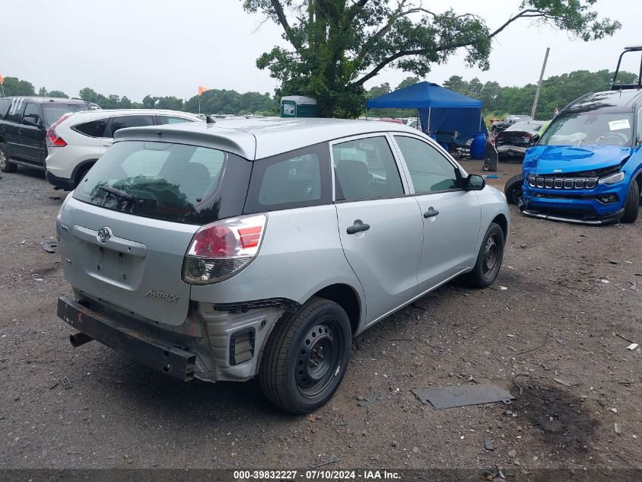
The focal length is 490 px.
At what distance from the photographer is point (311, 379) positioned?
309 centimetres

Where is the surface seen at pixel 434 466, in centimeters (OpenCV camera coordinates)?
(62, 123, 269)

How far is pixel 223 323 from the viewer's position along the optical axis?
8.42ft

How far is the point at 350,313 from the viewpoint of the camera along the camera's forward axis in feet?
11.2

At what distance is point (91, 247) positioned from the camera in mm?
2948

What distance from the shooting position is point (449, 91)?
54.2 feet

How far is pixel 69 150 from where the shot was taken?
28.0 ft

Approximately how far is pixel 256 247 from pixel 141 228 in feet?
2.13

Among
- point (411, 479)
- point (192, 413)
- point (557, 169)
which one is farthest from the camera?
point (557, 169)

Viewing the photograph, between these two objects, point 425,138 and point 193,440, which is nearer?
point 193,440

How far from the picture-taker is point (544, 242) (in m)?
7.23

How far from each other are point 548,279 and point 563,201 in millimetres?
3032

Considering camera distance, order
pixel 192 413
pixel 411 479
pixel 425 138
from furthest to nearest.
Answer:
pixel 425 138 > pixel 192 413 > pixel 411 479

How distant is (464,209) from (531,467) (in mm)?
2372

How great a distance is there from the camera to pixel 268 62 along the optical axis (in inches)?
701

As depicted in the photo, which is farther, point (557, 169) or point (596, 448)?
point (557, 169)

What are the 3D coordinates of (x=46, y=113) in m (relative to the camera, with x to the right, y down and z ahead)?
(-5.84, -2.72, 10.50)

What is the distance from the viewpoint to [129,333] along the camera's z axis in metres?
2.82

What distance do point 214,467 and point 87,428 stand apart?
848 mm

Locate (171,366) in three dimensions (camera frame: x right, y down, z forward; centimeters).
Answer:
(-80, 67, 263)

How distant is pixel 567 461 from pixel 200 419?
2.12 meters

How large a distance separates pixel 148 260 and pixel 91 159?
22.3ft
